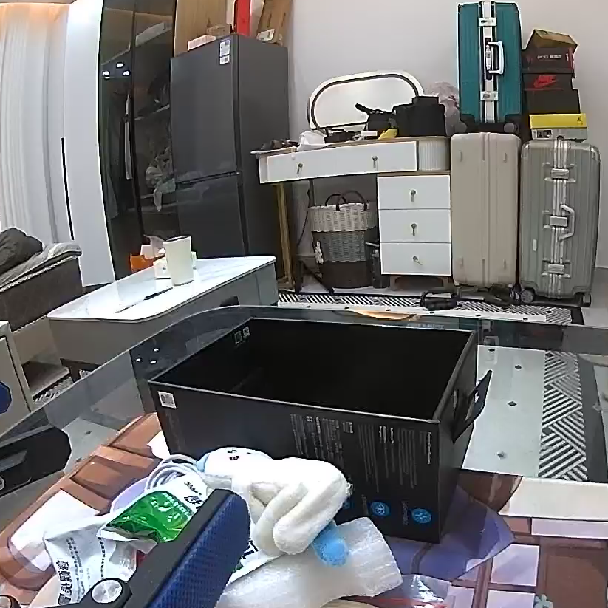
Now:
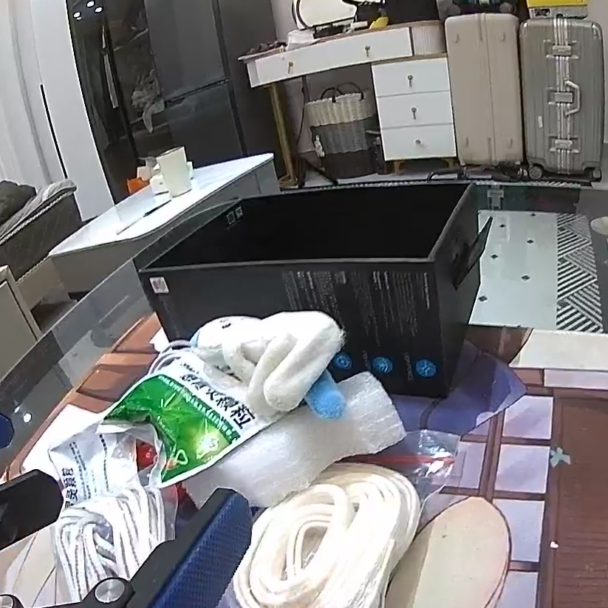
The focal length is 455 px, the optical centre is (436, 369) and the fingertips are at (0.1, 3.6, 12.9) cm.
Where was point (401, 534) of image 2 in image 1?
out of view
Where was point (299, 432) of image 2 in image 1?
[302, 572]
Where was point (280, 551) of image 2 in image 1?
out of view
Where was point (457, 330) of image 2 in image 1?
[451, 476]
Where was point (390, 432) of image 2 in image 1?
[387, 579]
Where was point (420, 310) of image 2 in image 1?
[421, 465]
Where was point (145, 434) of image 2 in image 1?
[146, 546]
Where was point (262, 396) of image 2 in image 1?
[270, 537]
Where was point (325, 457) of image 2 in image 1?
[324, 595]
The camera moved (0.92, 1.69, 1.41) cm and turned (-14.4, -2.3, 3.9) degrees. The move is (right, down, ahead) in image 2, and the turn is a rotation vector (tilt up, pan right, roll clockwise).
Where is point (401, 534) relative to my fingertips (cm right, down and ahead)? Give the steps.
Match in image 1: out of view, so can't triangulate
Estimated depth ~ 15.0 cm
Right of the camera ~ -1.2 cm
Down from the camera ~ 5.7 cm
From the fingertips = (right, down, depth) - fingertips = (-1.2, 5.7, 15.0) - (0.1, 3.6, 12.9) = (-1.3, 2.1, 2.1) cm
Between the fingers? no
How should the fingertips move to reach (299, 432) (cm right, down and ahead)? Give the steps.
Match in image 1: (302, 572)
Lens distortion: too large to triangulate
Estimated depth ~ 16.1 cm
Right of the camera ~ -5.1 cm
Down from the camera ~ 2.3 cm
From the fingertips = (right, down, depth) - fingertips = (-5.1, 2.3, 16.1) - (0.1, 3.6, 12.9) = (-5.2, -1.3, 3.2) cm
Between the fingers? no
